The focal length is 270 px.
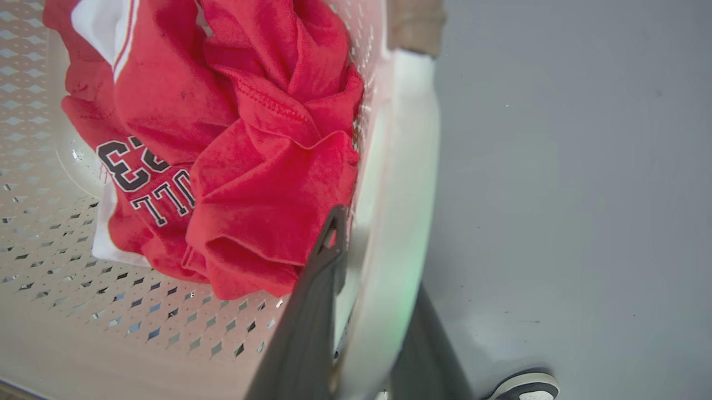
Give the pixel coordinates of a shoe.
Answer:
(525,386)

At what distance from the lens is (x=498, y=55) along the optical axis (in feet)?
0.797

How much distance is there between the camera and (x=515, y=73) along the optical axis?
24.8 cm
